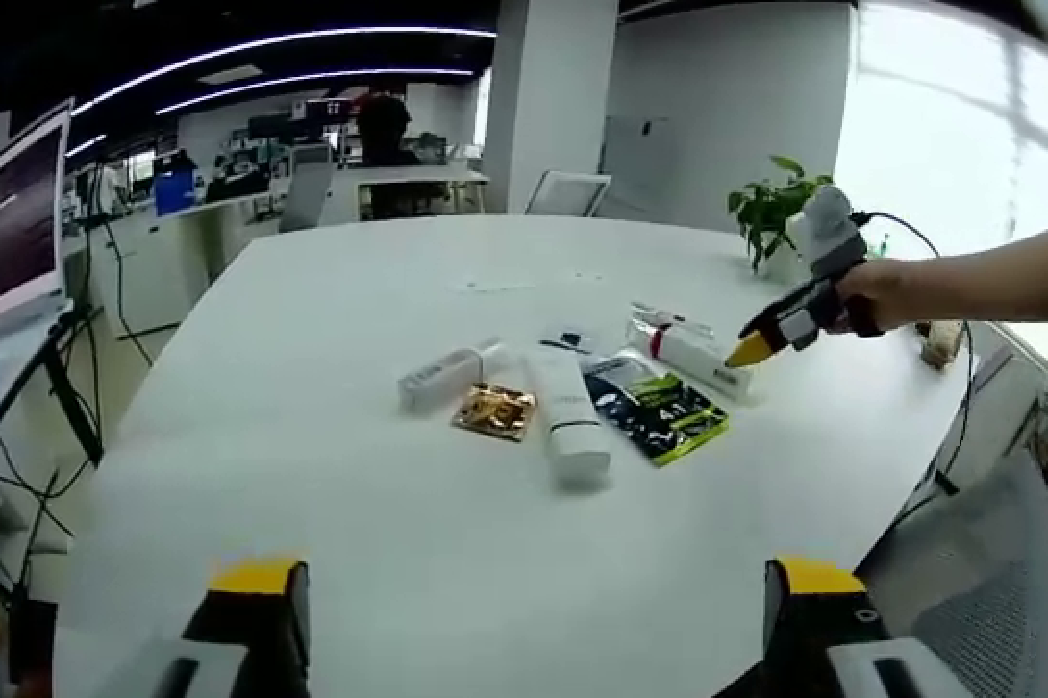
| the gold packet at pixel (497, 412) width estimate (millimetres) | 64 |
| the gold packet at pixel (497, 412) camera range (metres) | 0.362 |
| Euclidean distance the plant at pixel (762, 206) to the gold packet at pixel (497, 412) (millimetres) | 941 |
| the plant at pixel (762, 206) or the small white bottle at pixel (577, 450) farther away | plant |
